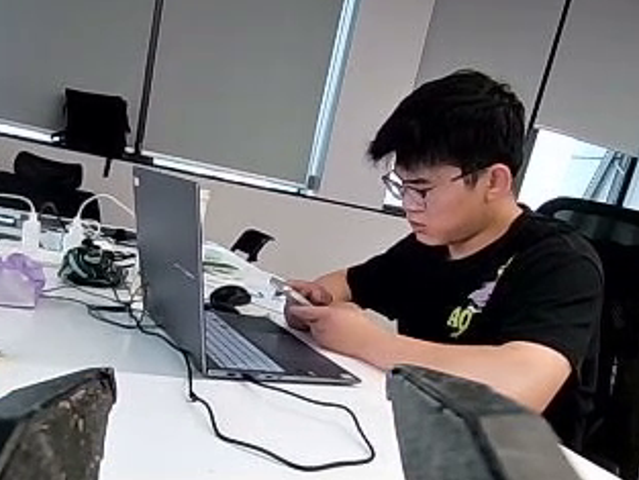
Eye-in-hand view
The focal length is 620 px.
What's the camera depth reading for point column 152, row 268?
[A] 166.3 cm [B] 91.3 cm
Answer: B
If I'm looking through this camera, how far away is point column 184, row 382?
[A] 29.4 cm [B] 70.5 cm [C] 45.5 cm
Answer: B
how much further is point column 446, row 219 than point column 99, row 413 from the cam
[A] 56.0 cm [B] 33.2 cm [C] 159.2 cm [D] 94.4 cm
Answer: D
How much distance separates the camera from point column 358, row 327?
[A] 59.1 cm [B] 35.4 cm [C] 98.7 cm [D] 164.7 cm
Answer: C
